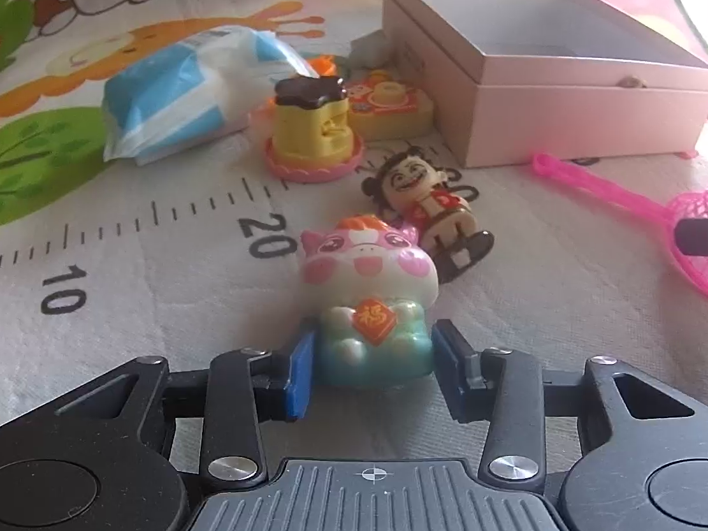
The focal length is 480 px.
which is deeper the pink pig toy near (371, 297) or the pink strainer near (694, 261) pink strainer
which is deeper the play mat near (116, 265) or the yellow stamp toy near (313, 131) yellow stamp toy
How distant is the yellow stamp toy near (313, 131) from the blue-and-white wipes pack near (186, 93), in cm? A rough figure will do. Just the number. 7
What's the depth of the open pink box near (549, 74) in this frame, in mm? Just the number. 236
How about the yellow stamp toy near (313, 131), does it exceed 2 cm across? Yes
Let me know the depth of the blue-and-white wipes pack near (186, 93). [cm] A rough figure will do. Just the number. 23
